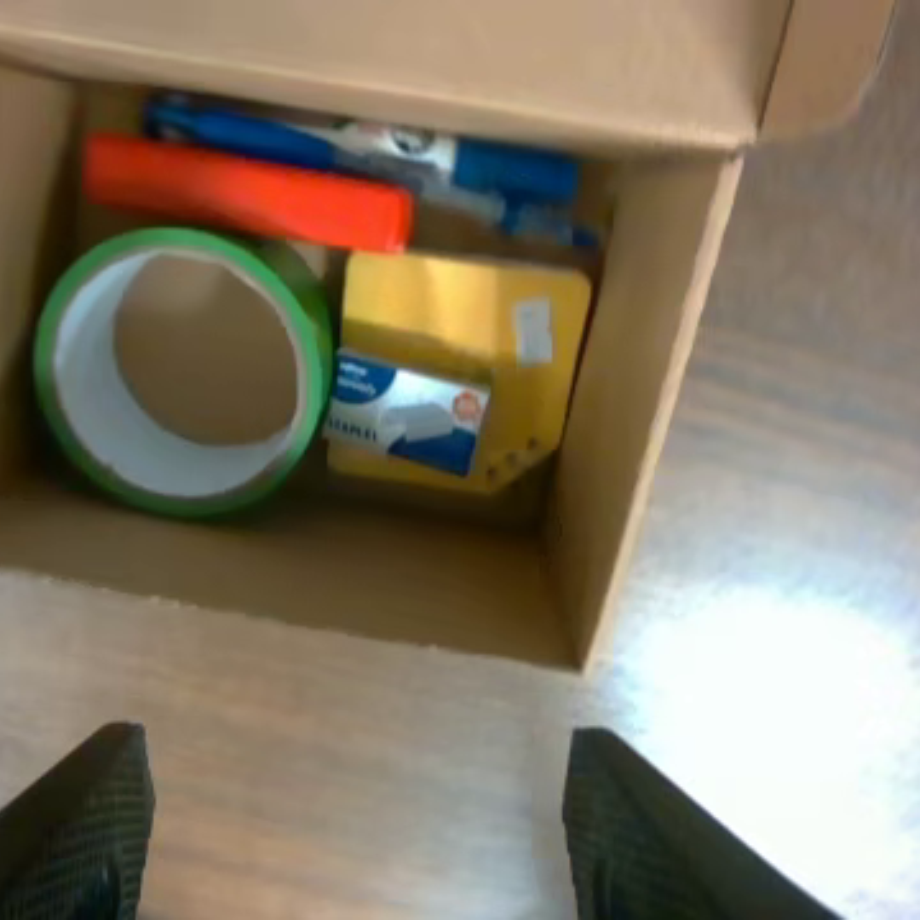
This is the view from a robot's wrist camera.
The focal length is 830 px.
am i left of the green tape roll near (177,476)
Answer yes or no.
Answer: No
Checking alignment with the lid: does the arm go left or right?
Answer: right
the depth at the lid (inches)? Just the number.
Answer: 6.7
What is the forward (approach-axis) distance from the jaw tips to the green tape roll (inches)? Just the number.
Answer: 7.1
